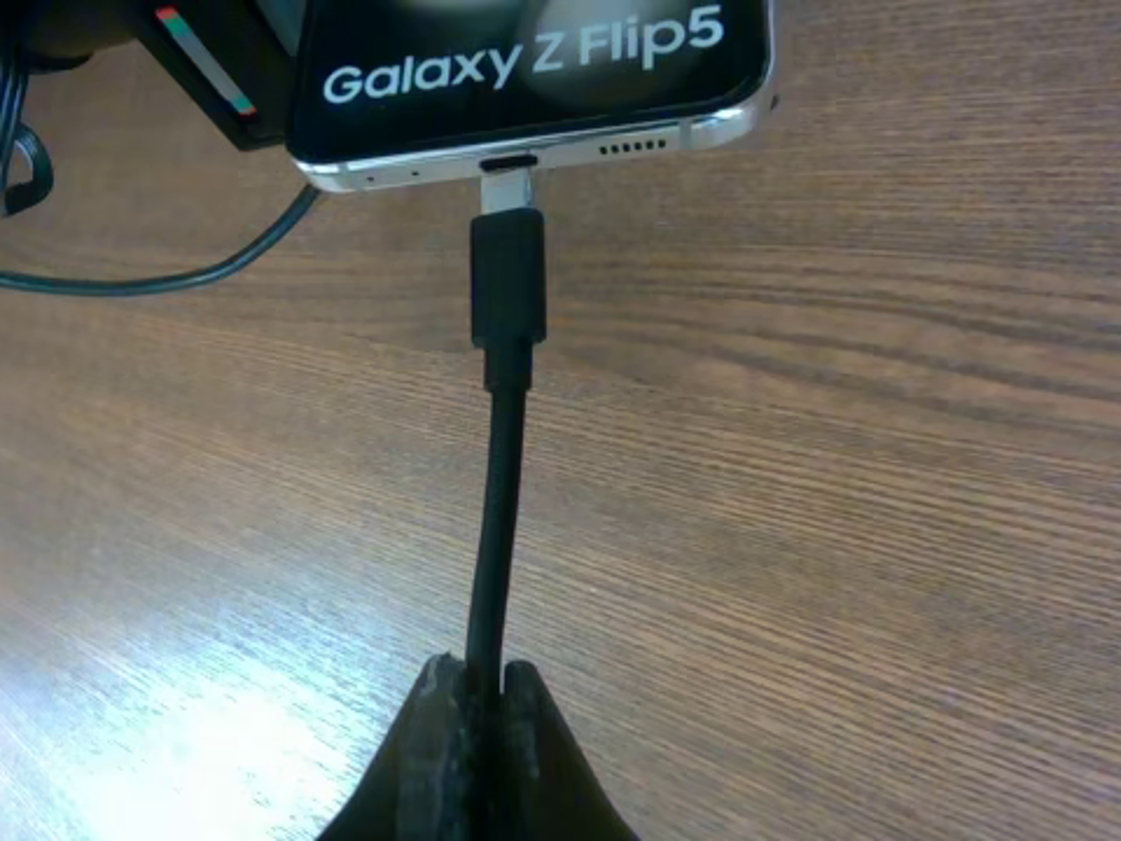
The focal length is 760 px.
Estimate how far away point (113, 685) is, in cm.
35.0
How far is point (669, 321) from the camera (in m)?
0.232
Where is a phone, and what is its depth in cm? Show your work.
Location: (456, 89)
Edges: (295, 95), (774, 95)
Apparent size = 774 - 295 = 479 px
Actual size ≈ 6.9 cm
Depth = focal length * actual size / apparent size = 760 * 6.9 / 479 = 10.9 cm
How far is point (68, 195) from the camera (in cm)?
45.8
